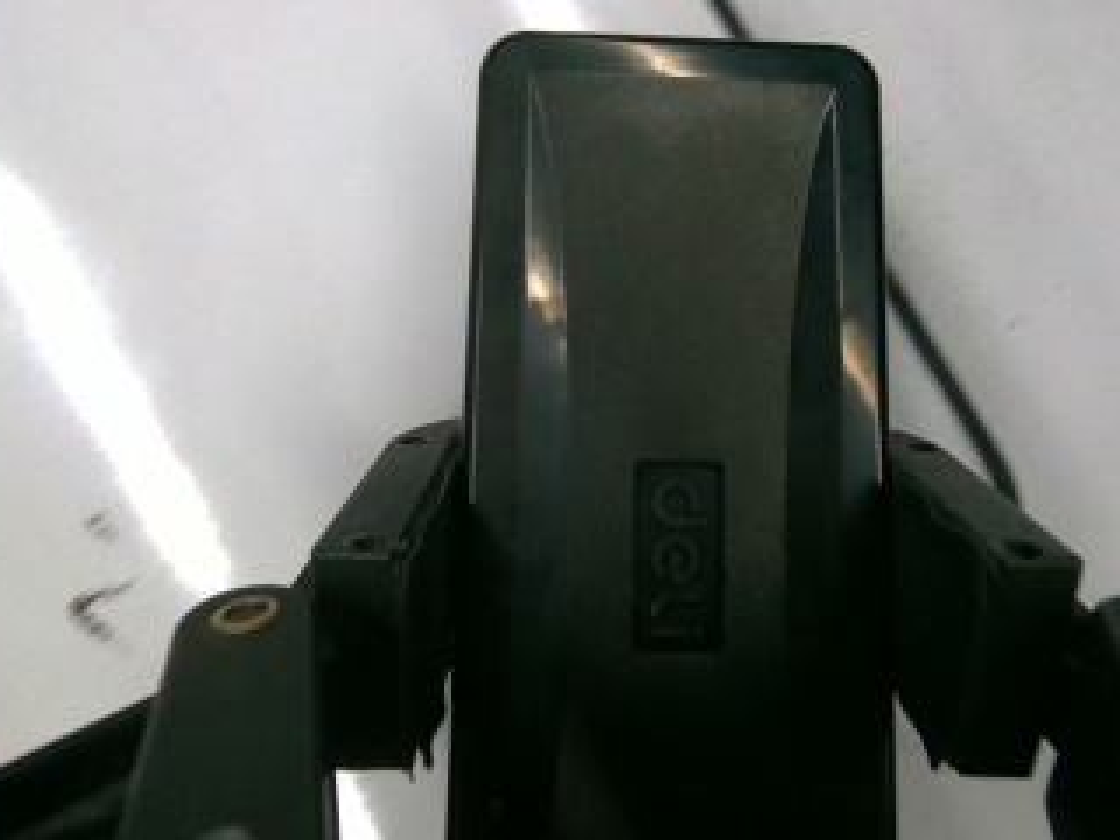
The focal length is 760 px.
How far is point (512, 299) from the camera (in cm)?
7.8
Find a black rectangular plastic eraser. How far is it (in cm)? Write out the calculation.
Position in the image: (670, 691)
Opposite edges: (467, 437), (883, 437)
Size in the image = 883 - 467 = 416 px
True size: about 4.2 cm
Distance = focal length * true size / size in the image = 760 * 4.2 / 416 = 7.7 cm
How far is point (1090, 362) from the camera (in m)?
0.128
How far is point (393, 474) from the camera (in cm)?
7.8
